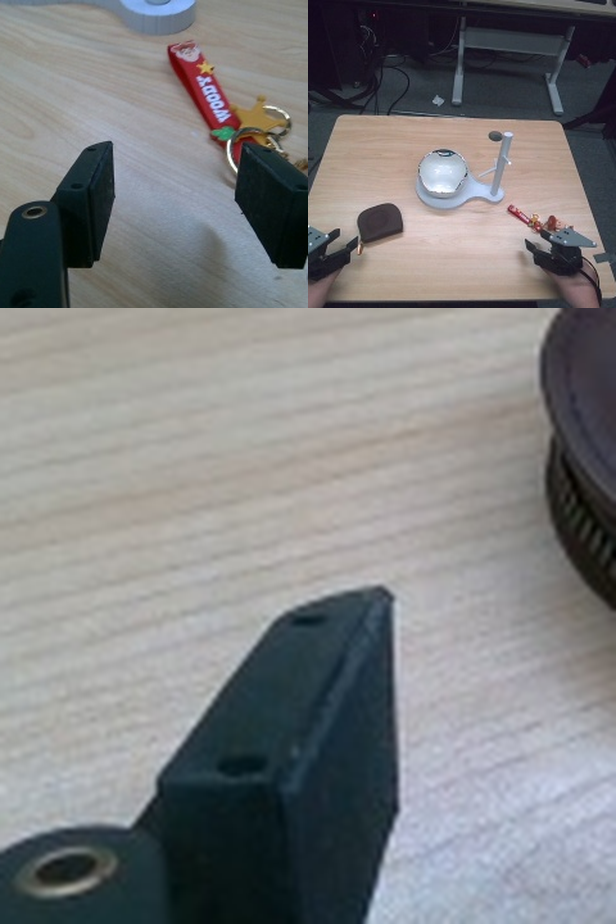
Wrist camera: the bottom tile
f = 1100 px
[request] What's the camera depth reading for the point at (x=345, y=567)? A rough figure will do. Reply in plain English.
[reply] The camera is 165 mm from the point at (x=345, y=567).
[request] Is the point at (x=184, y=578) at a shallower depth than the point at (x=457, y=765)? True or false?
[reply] false
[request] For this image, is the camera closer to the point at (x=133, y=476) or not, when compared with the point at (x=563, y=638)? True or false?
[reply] false
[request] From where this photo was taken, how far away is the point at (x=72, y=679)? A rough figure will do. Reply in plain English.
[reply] About 158 mm.
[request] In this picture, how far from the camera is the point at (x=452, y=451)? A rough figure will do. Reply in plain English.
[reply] Somewhere near 177 mm.
